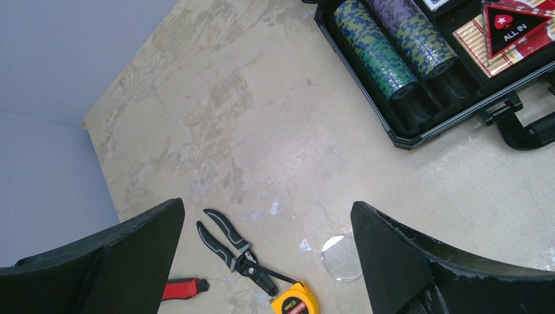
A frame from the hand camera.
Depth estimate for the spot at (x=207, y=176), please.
48.6cm.
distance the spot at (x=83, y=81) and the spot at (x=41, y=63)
8.1cm.
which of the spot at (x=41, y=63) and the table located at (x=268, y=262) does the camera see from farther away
The spot at (x=41, y=63).
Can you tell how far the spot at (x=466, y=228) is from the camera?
31.3cm.
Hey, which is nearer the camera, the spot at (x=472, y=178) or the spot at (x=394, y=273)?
The spot at (x=394, y=273).
